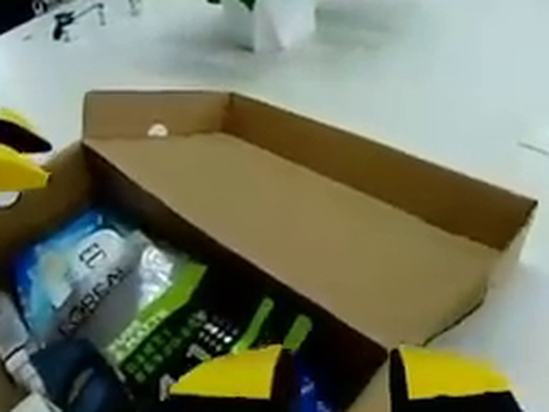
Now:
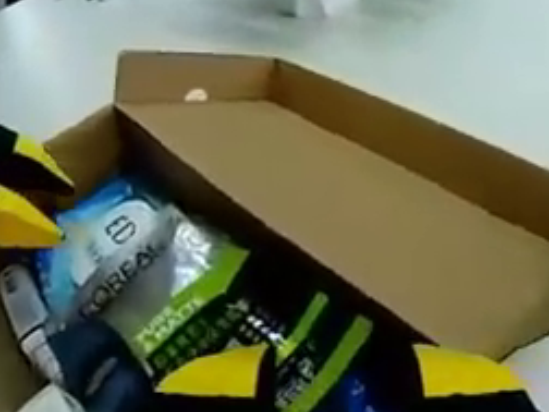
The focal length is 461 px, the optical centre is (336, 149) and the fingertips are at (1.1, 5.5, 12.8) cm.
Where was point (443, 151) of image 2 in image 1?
[385, 170]
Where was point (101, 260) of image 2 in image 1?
[76, 283]
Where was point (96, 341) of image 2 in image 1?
[75, 355]
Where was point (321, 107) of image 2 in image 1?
[272, 136]
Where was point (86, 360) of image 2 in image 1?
[66, 373]
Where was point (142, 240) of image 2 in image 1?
[112, 264]
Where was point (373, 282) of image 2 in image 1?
[316, 288]
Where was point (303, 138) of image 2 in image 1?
[257, 165]
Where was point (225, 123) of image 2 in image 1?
[185, 155]
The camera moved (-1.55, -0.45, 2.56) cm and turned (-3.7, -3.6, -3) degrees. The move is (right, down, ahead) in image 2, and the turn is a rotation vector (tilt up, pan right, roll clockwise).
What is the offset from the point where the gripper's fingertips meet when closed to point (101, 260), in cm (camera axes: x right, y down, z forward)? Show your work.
Same point in image 1: (76, 283)
Lens distortion: too large to triangulate
Depth ≈ 25.4 cm
Right of the camera ≈ -14.6 cm
Down from the camera ≈ 6.9 cm
Offset = (right, down, depth) - fingertips = (-14.6, 6.9, 25.4) - (1.1, 5.5, 12.8) = (-15.7, 1.4, 12.6) cm
Between the fingers? no
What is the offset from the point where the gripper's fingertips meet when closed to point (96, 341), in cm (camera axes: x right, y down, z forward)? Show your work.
Same point in image 1: (75, 355)
Lens distortion: too large to triangulate
Depth ≈ 19.5 cm
Right of the camera ≈ -12.1 cm
Down from the camera ≈ 9.7 cm
Offset = (right, down, depth) - fingertips = (-12.1, 9.7, 19.5) - (1.1, 5.5, 12.8) = (-13.2, 4.2, 6.7) cm
Between the fingers? no
